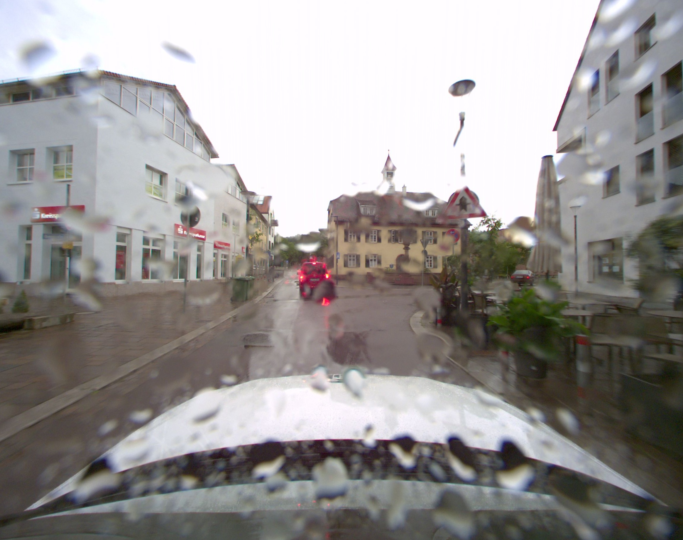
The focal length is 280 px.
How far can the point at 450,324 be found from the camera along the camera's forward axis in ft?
23.6

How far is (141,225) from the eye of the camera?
1432 centimetres

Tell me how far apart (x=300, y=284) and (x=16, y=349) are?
11555 mm

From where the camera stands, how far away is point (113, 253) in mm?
12965

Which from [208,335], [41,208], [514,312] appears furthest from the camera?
[41,208]

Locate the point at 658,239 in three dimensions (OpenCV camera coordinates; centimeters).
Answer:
(261, -25, 241)

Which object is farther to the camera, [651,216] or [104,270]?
[104,270]

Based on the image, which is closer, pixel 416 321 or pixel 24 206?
pixel 416 321

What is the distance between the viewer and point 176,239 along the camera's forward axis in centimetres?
1693

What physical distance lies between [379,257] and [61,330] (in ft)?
101

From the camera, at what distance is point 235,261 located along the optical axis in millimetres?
27823

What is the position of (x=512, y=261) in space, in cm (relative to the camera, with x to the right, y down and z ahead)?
(314, -16, 530)

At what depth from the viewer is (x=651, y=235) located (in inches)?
94.6

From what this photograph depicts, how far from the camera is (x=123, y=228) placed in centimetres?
1350

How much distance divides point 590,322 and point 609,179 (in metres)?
16.6

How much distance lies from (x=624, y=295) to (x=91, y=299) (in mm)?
24643

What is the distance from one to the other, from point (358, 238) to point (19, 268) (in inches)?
1112

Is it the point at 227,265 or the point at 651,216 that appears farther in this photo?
the point at 227,265

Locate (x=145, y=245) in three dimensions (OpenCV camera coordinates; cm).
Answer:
(-1072, -133, 1525)

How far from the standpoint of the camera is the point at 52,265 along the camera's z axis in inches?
508

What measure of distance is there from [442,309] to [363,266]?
27490 millimetres

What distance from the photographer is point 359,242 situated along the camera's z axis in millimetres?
35210

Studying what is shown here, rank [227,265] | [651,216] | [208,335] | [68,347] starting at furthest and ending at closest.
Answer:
[227,265] → [208,335] → [68,347] → [651,216]
